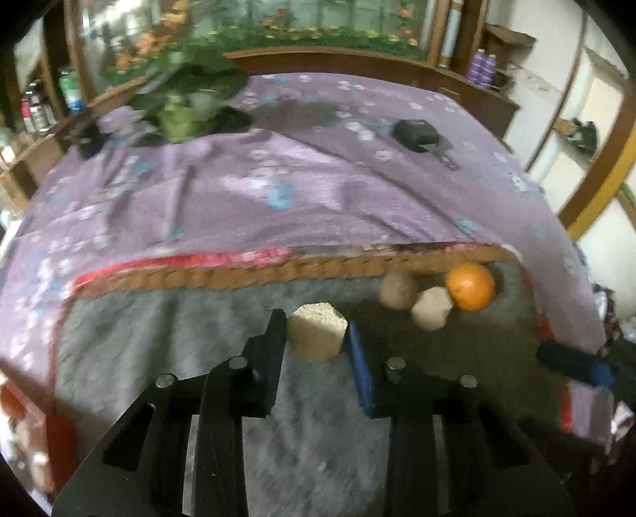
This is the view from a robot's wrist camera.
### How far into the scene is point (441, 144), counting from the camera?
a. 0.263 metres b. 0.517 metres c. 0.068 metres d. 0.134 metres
a. 0.263 metres

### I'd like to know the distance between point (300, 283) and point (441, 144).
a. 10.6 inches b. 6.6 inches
a. 10.6 inches

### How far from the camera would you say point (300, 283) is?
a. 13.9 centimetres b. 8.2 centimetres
a. 13.9 centimetres

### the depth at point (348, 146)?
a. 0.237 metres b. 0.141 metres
a. 0.237 metres

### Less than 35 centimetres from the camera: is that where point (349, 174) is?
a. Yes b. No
a. Yes

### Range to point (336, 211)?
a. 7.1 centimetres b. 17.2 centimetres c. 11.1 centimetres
b. 17.2 centimetres

